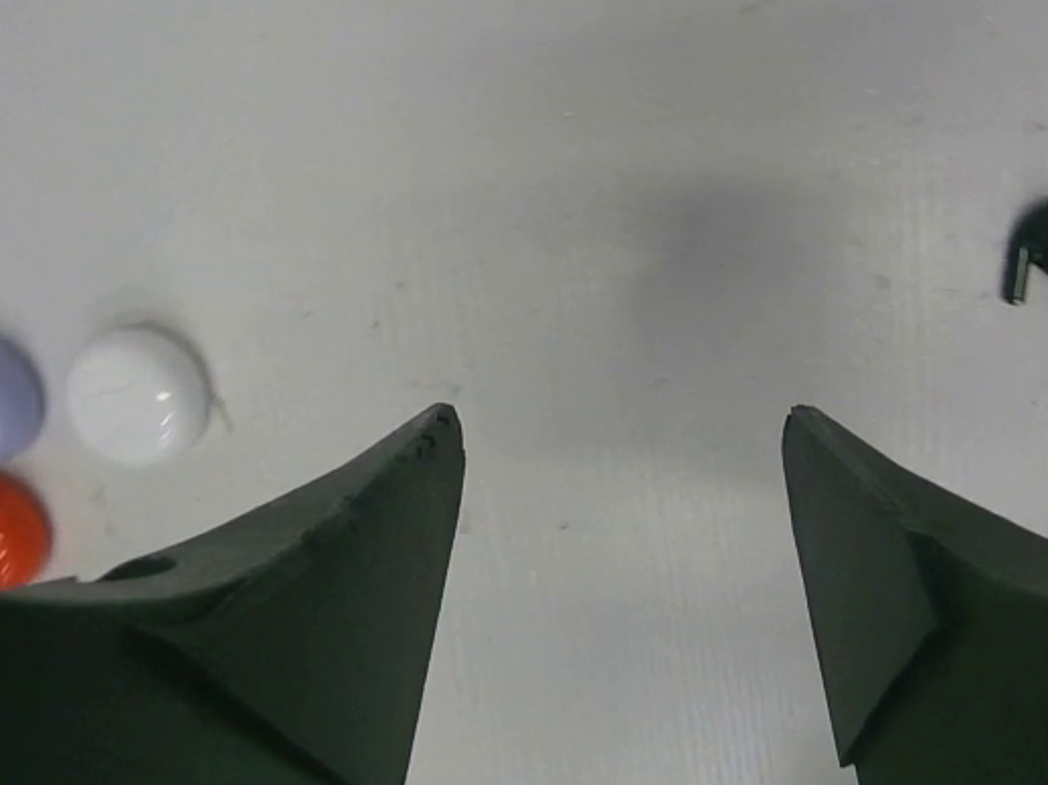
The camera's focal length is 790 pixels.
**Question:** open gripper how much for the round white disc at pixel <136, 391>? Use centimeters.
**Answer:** About 5.0 cm

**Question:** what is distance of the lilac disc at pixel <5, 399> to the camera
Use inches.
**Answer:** About 11.1 in

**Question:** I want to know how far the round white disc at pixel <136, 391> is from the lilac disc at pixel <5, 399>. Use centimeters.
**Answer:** About 5.7 cm

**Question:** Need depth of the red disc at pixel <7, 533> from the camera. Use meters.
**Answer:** About 0.289 m

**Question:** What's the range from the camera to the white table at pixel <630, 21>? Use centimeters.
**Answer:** About 24.0 cm

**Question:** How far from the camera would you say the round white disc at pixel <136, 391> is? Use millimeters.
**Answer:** About 269 mm

